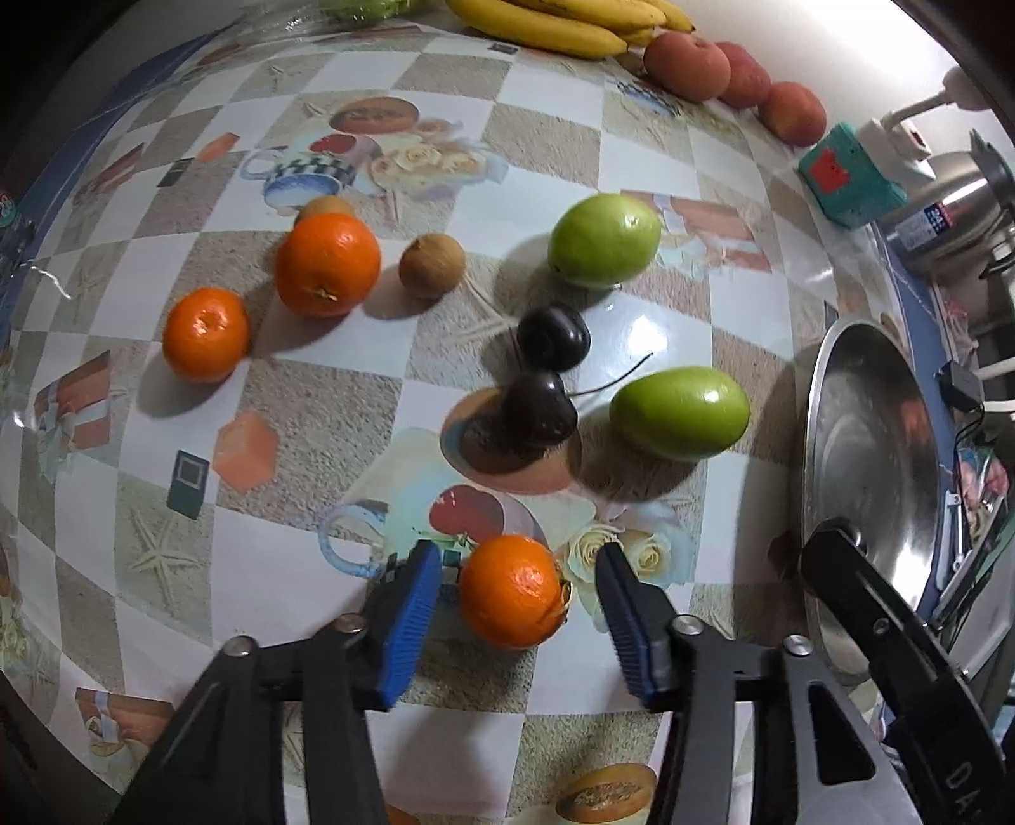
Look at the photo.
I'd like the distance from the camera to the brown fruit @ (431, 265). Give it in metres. Roughly 0.126 metres
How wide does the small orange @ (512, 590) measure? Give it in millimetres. Roughly 33 millimetres
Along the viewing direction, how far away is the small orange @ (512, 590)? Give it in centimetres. Roughly 10.7 centimetres
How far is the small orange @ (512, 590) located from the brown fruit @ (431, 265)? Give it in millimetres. Roughly 112 millimetres
